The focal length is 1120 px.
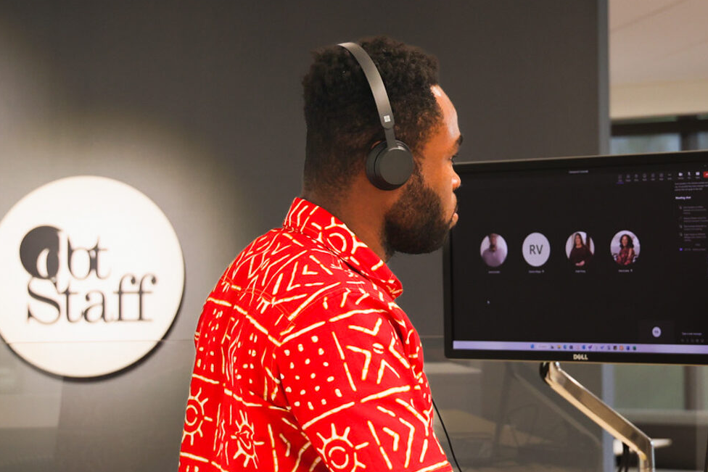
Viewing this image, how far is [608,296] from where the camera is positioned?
1.82m

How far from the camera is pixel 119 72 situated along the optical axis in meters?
4.01

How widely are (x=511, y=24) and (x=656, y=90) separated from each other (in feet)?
12.0

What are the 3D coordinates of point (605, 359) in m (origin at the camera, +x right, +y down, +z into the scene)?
(0.41, 0.20, 1.81)

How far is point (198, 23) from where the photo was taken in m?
4.00

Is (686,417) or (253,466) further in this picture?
(686,417)

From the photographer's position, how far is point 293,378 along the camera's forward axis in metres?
1.12

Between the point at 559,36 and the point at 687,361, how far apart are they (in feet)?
7.77

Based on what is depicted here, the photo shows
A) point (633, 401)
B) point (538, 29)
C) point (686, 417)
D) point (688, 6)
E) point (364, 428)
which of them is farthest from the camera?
point (688, 6)

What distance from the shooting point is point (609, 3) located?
4.89 metres

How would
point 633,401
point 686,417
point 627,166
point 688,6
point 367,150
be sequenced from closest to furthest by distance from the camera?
point 367,150 < point 627,166 < point 686,417 < point 633,401 < point 688,6

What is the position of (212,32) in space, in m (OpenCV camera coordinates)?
(-0.50, -0.72, 4.00)

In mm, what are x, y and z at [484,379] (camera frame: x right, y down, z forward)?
(275, 301, 2334)

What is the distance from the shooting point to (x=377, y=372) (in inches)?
43.3

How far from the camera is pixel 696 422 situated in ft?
7.15

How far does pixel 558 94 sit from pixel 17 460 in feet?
7.38

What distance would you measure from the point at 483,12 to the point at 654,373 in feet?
6.39

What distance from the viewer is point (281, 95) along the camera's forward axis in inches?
157

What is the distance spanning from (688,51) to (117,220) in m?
3.61

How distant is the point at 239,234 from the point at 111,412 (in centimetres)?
155

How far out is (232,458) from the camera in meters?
1.20

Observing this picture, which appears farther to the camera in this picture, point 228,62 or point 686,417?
point 228,62

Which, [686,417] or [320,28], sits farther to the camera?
[320,28]
